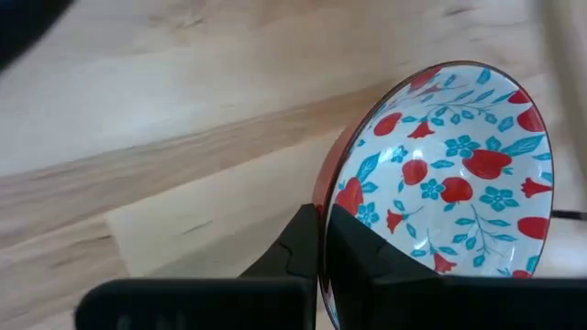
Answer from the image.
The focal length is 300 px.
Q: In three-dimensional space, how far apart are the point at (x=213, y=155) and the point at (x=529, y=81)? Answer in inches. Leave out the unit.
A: 16.5
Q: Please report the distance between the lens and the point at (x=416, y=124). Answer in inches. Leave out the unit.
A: 5.5
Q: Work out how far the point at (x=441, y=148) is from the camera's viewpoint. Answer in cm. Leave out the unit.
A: 14.8
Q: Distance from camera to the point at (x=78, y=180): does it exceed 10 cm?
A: Yes
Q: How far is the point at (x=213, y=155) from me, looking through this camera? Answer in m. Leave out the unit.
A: 0.199
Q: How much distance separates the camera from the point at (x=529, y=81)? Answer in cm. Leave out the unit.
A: 38.4
